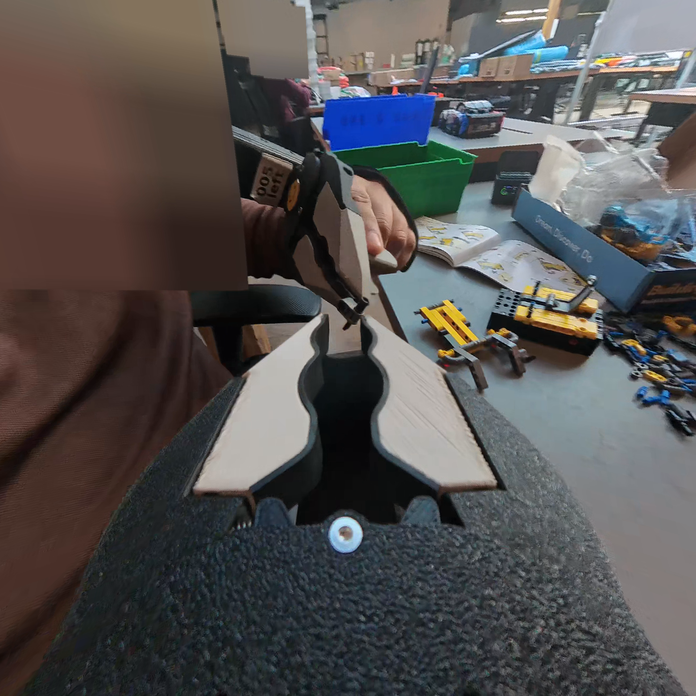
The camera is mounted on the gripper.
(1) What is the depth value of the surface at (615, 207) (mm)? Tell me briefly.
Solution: Seen from the camera, the surface at (615, 207) lies at a depth of 420 millimeters.
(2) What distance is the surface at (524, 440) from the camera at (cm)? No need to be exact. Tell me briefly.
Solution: The range from the camera to the surface at (524, 440) is 7 centimeters.
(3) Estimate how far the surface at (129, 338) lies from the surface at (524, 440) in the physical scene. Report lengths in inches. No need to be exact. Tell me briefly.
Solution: Measured in 3D, the distance from the surface at (524, 440) to the surface at (129, 338) is 10 inches.
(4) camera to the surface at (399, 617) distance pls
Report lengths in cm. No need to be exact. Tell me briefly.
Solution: The surface at (399, 617) appears at a camera distance of 4 centimeters.
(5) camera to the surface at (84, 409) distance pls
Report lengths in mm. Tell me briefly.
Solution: Relative to the camera, the surface at (84, 409) sits at a depth of 185 millimeters.
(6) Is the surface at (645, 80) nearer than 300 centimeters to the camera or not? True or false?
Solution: False.
